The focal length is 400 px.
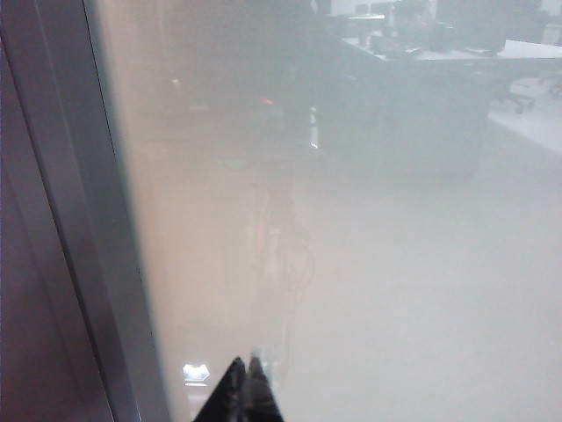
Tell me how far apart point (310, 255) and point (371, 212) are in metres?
0.064

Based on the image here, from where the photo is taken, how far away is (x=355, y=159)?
31.2cm

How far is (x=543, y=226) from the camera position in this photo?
1.033 ft

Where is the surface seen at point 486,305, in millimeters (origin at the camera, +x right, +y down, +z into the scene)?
(173, 83, 346)

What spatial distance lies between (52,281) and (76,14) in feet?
0.702

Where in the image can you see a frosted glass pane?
(369, 265)

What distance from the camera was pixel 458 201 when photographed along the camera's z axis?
31.9 centimetres

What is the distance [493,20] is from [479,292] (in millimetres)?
212

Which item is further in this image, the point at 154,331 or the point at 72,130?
the point at 154,331

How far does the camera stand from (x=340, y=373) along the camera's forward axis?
0.392 metres

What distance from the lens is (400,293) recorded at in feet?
1.148

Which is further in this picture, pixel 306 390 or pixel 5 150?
pixel 306 390

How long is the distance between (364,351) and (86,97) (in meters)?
0.320

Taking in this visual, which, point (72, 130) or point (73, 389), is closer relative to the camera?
point (72, 130)

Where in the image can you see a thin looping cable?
[313, 264]

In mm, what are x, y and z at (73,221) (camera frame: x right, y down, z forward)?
(-167, 10, 315)

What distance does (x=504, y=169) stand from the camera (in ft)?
1.001

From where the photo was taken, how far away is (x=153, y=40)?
11.37 inches

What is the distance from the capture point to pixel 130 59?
295 millimetres
